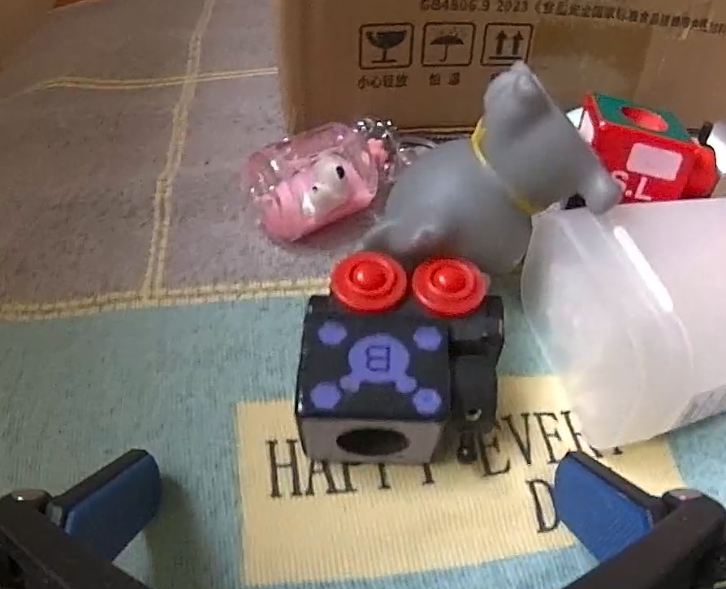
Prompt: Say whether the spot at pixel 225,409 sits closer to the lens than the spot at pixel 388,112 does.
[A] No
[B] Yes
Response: B

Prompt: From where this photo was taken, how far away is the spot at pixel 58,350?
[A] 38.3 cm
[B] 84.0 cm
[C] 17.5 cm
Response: C

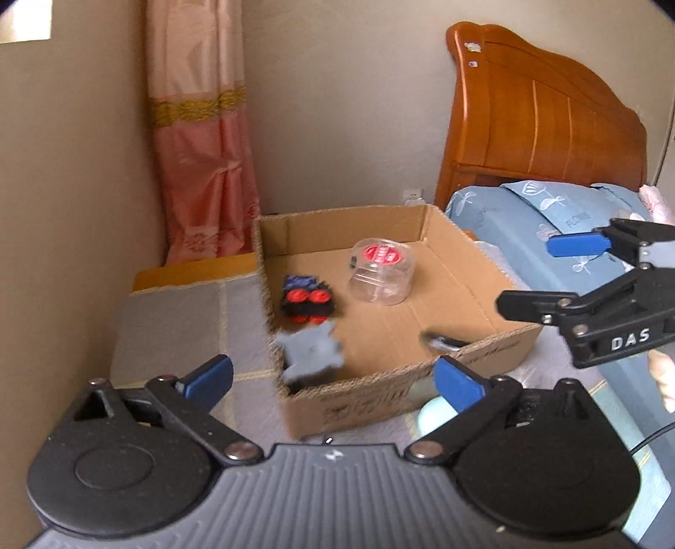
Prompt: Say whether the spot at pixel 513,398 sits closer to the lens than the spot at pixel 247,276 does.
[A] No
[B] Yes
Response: B

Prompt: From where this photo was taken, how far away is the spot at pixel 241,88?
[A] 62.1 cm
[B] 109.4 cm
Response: A

